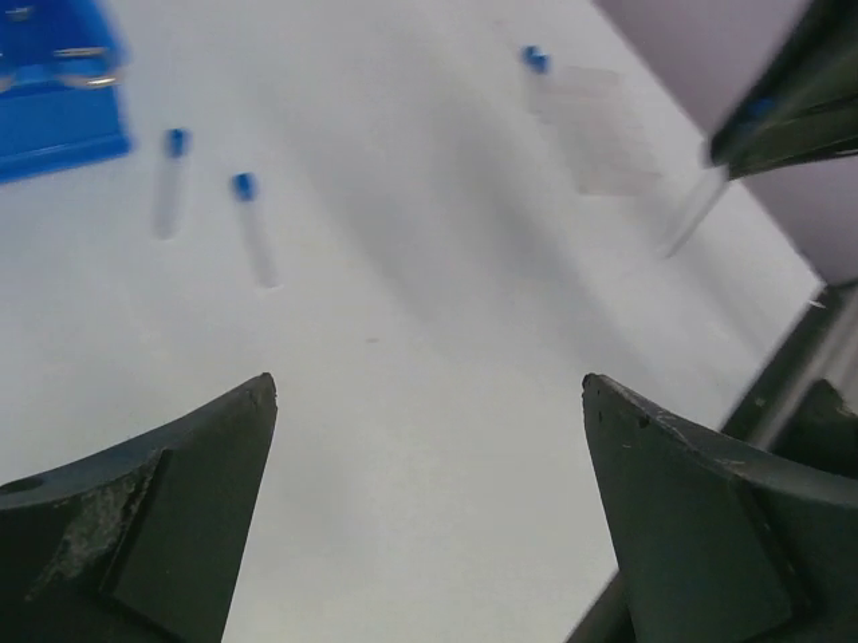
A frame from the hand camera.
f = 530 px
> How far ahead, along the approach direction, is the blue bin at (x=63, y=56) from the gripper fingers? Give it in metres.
approx. 0.211 m
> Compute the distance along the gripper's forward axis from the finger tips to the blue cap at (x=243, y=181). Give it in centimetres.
approx. 24.4 cm
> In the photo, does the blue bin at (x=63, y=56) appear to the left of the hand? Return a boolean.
true
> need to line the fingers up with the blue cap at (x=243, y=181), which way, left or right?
left
